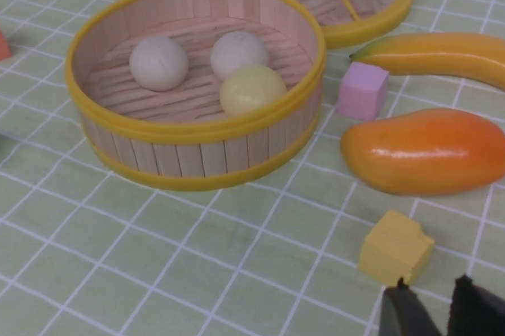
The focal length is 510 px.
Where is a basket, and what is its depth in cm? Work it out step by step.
Pixel: (197, 153)
Opposite edges: (67, 90), (321, 90)
Span in the image = 321 - 67 = 254 px
True span ≈ 20.7 cm
Distance from the camera = focal length · true span / span in the image = 510 · 20.7 / 254 = 41.6 cm
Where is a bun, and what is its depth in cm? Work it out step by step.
Pixel: (159, 62)
Opposite edges: (129, 67), (188, 59)
Span in the image = √((188 - 129)² + (67 - 59)²) = 60 px
True span ≈ 5.3 cm
Distance from the camera = focal length · true span / span in the image = 510 · 5.3 / 60 = 45.0 cm
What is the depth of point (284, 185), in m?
0.419
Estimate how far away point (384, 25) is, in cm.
53.9
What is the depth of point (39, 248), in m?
0.394
